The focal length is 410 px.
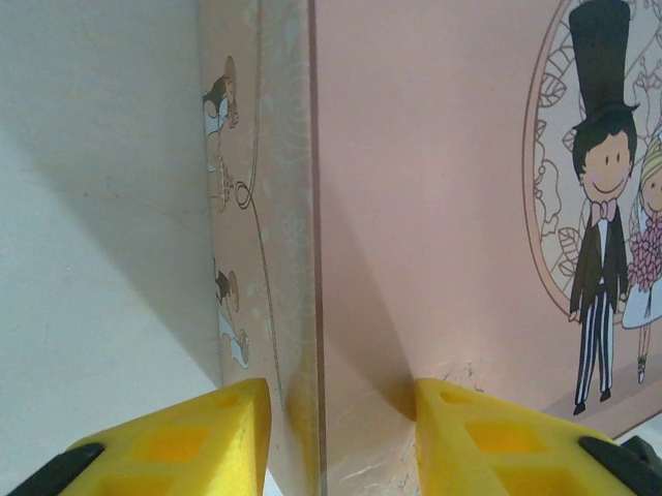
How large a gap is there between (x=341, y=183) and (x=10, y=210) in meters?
0.110

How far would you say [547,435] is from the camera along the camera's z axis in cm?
6.4

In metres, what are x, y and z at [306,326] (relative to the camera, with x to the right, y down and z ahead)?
(-0.005, 0.015, 0.077)

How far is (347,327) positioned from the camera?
7.9 centimetres

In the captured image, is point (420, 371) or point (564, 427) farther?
point (420, 371)

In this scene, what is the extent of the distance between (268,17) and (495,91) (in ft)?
0.166

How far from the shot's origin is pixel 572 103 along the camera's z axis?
103mm

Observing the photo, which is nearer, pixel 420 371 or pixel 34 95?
pixel 420 371

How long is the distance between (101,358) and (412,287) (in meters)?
0.115

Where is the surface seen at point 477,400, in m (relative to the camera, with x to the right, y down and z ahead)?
(0.028, 0.029, 0.077)

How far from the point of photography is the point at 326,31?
0.068 meters

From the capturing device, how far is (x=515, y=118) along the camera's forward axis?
9.4 centimetres

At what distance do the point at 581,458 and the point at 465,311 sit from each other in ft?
0.133

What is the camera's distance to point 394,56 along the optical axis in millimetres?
75

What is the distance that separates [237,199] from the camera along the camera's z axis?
0.109 metres

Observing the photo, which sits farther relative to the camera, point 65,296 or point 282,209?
point 65,296

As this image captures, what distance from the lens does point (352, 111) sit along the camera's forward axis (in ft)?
0.238
